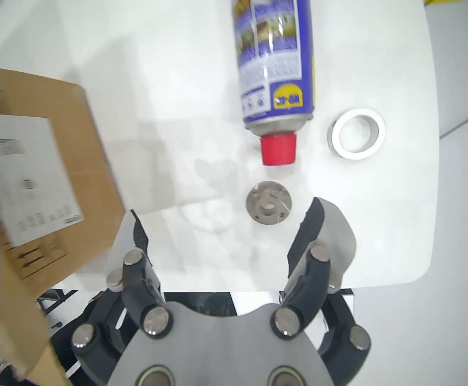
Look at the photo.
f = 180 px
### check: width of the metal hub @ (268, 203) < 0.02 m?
nope

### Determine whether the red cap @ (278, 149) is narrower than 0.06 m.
yep

